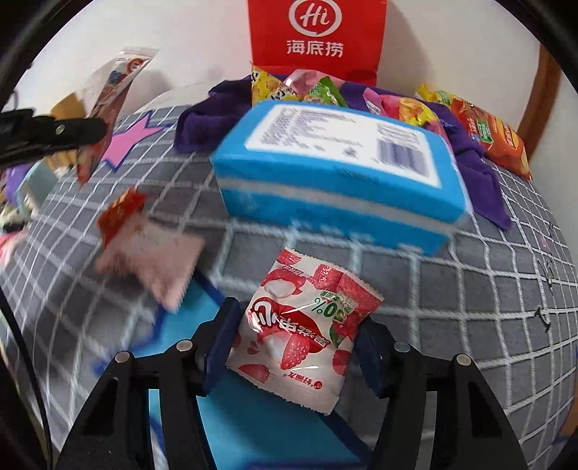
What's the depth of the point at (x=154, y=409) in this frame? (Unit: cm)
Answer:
8 cm.
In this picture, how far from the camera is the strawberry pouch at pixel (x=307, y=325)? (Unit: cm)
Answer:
9 cm, roughly.
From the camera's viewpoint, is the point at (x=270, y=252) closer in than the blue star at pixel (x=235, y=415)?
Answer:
no
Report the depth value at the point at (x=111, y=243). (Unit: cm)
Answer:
About 12 cm.
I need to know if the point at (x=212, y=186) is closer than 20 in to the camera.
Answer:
yes
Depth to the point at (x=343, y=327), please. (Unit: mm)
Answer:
I'd estimate 90 mm.
